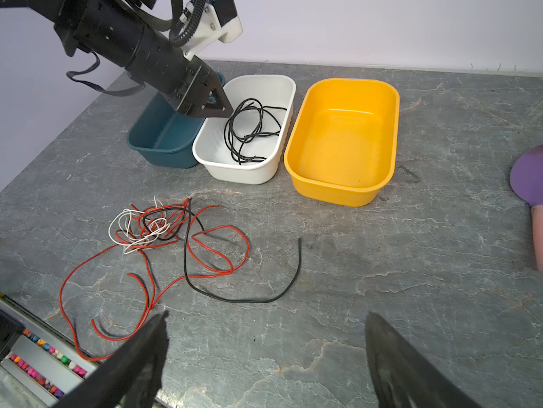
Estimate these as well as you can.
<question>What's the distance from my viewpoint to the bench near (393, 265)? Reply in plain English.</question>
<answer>About 0.33 meters.</answer>
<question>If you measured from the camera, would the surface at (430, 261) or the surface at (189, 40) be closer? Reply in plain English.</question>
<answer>Closer: the surface at (189, 40)</answer>
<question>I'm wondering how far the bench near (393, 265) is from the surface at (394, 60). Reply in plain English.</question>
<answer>It's about 0.49 meters.</answer>
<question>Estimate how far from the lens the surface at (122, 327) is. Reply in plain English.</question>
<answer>0.34 meters from the camera.</answer>
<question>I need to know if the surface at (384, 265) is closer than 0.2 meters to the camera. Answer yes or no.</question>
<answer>no</answer>
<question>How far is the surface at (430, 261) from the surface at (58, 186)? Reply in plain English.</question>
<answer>~0.75 meters</answer>
